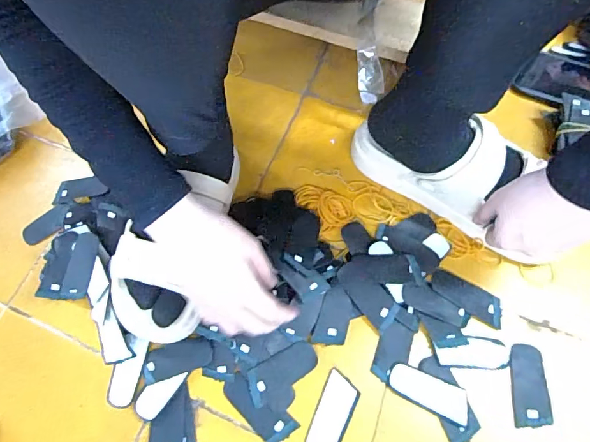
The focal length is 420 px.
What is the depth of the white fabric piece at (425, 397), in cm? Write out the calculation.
Opposite edges: (390, 370), (468, 413)
Real span: about 8.4 cm
Span in pixels = sqrt((468 - 390)^2 + (413 - 370)^2) = 89 px
Depth = focal length * real span / span in pixels = 420 * 8.4 / 89 = 39.6 cm
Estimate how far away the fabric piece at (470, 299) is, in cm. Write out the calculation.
Opposite edges: (429, 279), (501, 315)
Real span: about 8.5 cm
Span in pixels = sqrt((501 - 429)^2 + (315 - 279)^2) = 80 px
Depth = focal length * real span / span in pixels = 420 * 8.5 / 80 = 44.6 cm
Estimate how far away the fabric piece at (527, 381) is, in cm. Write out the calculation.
Opposite edges: (523, 343), (535, 428)
Real span: about 8.2 cm
Span in pixels = sqrt((535 - 523)^2 + (428 - 343)^2) = 86 px
Depth = focal length * real span / span in pixels = 420 * 8.2 / 86 = 40.0 cm
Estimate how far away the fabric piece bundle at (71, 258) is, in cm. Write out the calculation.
Opposite edges: (84, 225), (64, 300)
Real span: about 8.8 cm
Span in pixels = sqrt((84 - 64)^2 + (300 - 225)^2) = 78 px
Depth = focal length * real span / span in pixels = 420 * 8.8 / 78 = 47.4 cm
